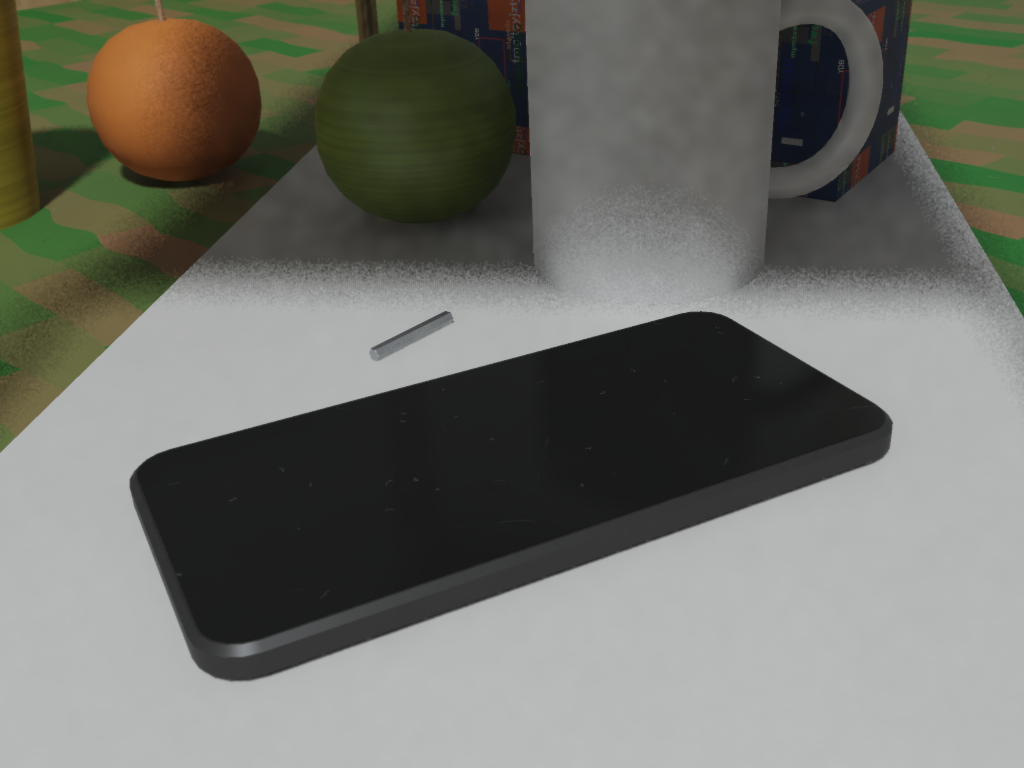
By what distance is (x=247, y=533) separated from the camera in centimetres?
22.7

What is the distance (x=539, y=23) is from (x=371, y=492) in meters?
0.15

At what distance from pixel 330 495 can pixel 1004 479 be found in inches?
5.73

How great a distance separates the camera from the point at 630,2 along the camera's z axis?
297mm

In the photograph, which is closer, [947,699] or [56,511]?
[947,699]

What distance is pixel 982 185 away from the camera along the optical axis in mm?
440

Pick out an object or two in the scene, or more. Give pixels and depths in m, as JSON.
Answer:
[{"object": "phone", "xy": [481, 484], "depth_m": 0.239}, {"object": "mug", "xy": [671, 139], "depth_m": 0.313}]

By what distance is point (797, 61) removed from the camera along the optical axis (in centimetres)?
39.4

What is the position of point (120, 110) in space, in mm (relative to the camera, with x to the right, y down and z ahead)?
(-155, -108, 450)

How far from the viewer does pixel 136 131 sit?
17.82 inches

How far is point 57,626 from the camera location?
0.22 meters

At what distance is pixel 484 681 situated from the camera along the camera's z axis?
0.20 meters

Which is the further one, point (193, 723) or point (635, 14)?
point (635, 14)

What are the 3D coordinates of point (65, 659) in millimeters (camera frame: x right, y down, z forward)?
(-82, 51, 208)

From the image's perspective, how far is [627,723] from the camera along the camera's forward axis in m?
0.19

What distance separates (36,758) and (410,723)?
62 millimetres

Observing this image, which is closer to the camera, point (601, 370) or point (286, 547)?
point (286, 547)

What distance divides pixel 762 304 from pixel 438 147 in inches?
4.60
